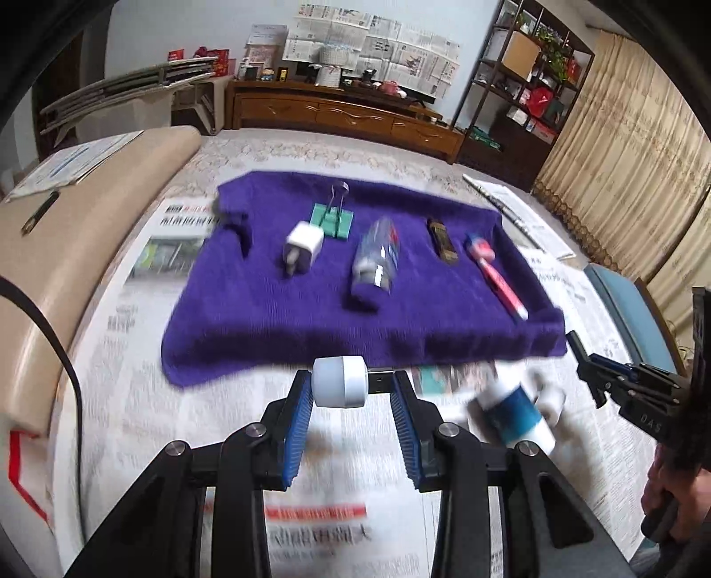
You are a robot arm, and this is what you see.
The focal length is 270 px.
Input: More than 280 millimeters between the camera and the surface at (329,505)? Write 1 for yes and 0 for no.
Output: 0
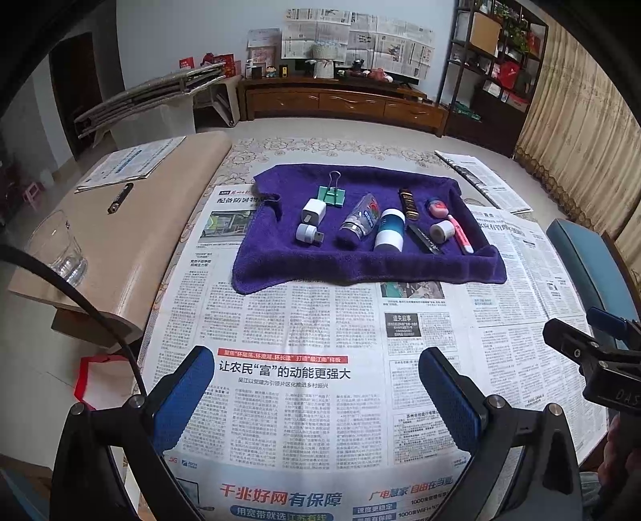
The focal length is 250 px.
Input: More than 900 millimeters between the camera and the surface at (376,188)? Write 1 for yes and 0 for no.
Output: 0
